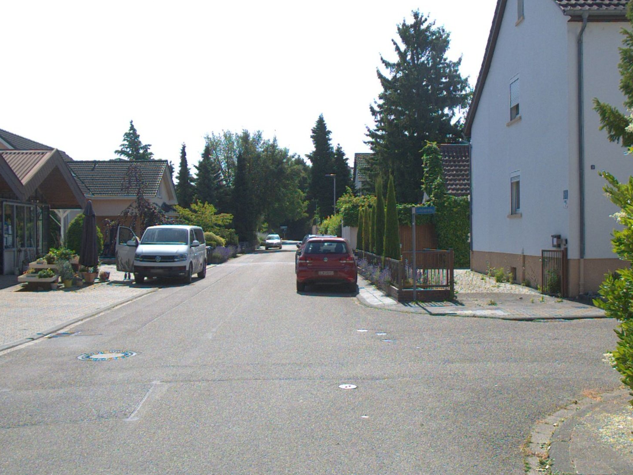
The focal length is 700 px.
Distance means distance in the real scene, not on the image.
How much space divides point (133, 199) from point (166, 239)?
70.5 ft

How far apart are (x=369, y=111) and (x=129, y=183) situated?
91.9 ft

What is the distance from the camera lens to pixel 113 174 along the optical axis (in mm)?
48565

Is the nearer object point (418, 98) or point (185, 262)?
point (185, 262)

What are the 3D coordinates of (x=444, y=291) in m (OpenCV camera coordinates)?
(3.06, 1.23, 16.62)

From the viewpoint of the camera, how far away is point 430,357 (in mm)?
8879

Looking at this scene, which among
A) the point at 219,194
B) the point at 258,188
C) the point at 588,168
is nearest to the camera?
the point at 588,168

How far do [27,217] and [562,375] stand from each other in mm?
24335

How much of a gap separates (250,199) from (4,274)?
134 ft

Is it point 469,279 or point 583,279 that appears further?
point 469,279

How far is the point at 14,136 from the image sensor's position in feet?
147

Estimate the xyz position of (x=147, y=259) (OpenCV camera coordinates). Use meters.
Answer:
(-5.61, 0.70, 23.36)

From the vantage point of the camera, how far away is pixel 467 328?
1178 cm

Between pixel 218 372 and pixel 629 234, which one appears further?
pixel 218 372

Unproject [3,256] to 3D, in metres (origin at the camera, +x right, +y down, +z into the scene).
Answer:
(-11.34, 0.67, 25.50)

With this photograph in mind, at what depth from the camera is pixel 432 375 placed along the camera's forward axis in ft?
25.3

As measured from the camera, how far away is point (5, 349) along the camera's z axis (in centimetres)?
1044

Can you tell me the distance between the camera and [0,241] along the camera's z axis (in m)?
26.1

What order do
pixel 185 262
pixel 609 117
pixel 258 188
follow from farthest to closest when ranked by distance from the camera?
pixel 258 188 → pixel 185 262 → pixel 609 117

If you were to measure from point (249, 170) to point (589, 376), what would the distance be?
204 ft

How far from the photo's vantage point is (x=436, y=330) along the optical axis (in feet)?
37.5

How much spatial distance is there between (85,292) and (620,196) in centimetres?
1843

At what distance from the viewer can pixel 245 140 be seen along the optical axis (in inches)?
2657
